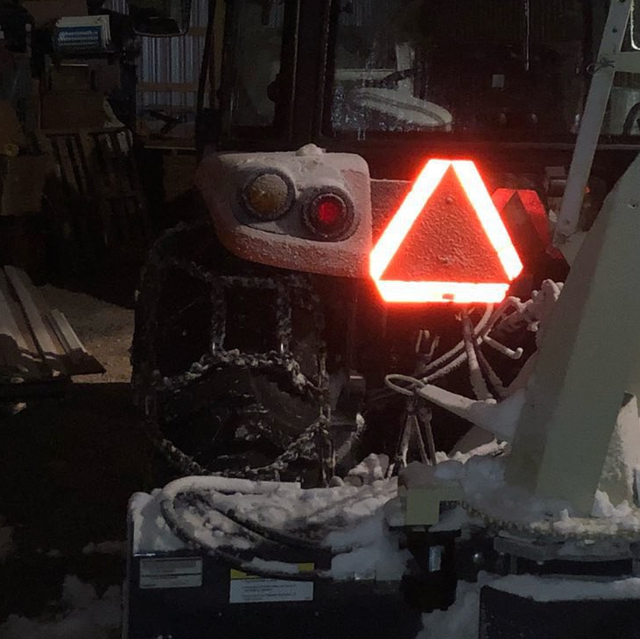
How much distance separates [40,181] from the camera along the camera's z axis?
10834 mm

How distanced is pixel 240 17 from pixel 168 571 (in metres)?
1.92

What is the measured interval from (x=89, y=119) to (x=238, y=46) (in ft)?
26.6

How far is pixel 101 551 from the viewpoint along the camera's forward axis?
4728mm

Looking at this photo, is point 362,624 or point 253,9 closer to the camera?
point 362,624

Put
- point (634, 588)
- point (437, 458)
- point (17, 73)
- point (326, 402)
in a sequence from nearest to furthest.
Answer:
point (634, 588) < point (437, 458) < point (326, 402) < point (17, 73)

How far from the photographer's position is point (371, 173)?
351 centimetres

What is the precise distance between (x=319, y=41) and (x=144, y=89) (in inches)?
437

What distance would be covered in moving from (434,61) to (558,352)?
4.80ft

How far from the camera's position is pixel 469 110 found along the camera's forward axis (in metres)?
3.57

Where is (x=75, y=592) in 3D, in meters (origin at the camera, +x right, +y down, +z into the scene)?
(-0.72, 0.81, 4.29)

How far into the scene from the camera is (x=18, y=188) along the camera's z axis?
10.7m

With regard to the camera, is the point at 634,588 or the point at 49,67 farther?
the point at 49,67

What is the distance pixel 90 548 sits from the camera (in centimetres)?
479

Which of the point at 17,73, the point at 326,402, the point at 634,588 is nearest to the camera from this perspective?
the point at 634,588

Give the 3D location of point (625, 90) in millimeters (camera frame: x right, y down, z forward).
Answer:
(824, -618, 3715)

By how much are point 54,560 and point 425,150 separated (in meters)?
2.03

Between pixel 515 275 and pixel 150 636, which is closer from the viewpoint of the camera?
pixel 150 636

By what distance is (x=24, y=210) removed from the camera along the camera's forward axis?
10776 millimetres

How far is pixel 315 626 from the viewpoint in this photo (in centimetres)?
243

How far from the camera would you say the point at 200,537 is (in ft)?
7.86

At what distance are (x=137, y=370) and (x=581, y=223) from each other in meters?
1.19

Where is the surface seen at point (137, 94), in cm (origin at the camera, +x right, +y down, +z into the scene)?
(-181, -225, 1405)
